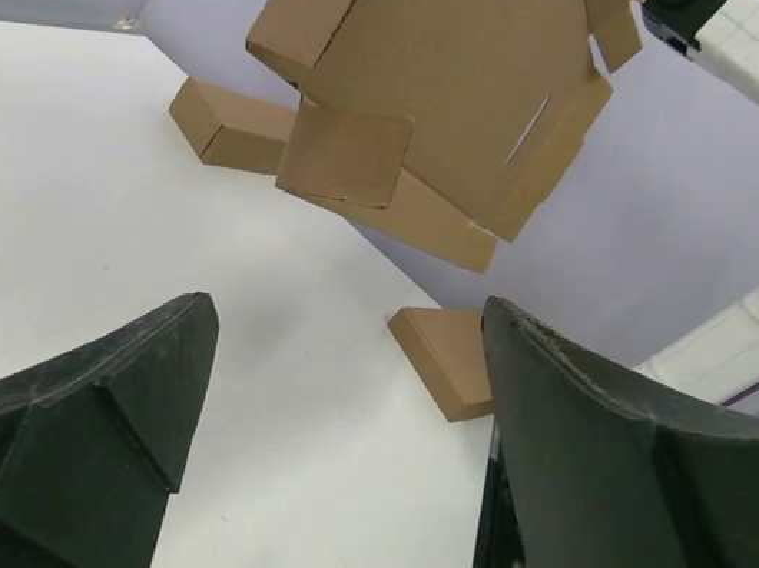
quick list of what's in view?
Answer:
Dark gripper fingers, brown cardboard boxes, white tabletop, white robot-like parts at the right edge
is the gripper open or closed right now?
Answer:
The gripper is open, with a wide gap between its two fingers.
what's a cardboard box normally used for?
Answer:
It's normally used for packing, storing or shipping things.
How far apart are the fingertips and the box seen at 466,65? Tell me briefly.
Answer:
Measured from the fingertips, the box seen at 466,65 is 18.3 cm away.
